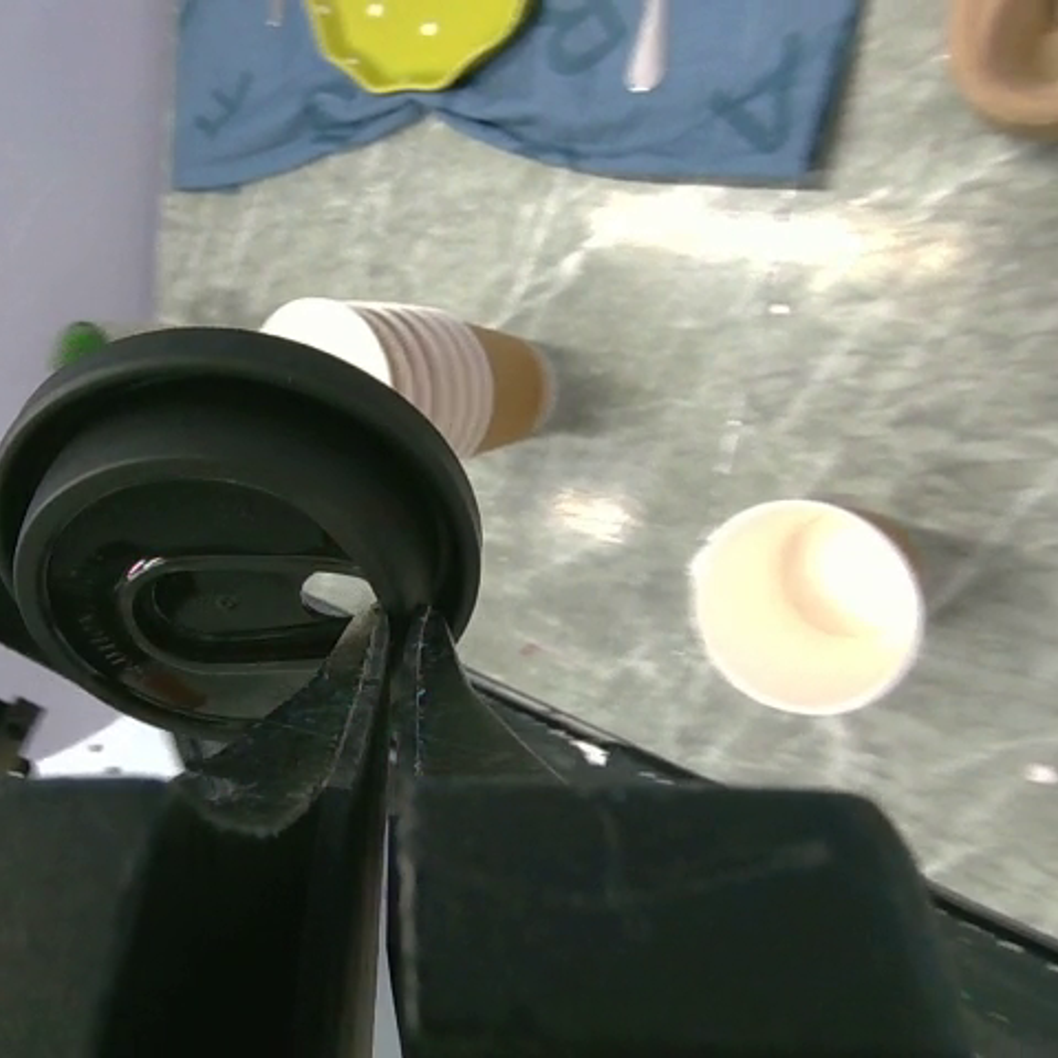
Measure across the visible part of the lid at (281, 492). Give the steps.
Physical span ≈ 7.6 cm
Opposite edges: (18, 605), (432, 428)
Span in pixels = √((432 - 18)² + (605 - 428)²) = 450 px
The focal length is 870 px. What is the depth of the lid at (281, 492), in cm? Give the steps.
Distance from the camera = focal length · physical span / span in pixels = 870 · 7.6 / 450 = 14.7 cm
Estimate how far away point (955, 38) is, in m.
0.313
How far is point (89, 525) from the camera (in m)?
0.138
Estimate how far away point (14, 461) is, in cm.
14.1
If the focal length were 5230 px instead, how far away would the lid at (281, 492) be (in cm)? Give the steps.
Distance from the camera = focal length · physical span / span in pixels = 5230 · 7.6 / 450 = 88.3 cm
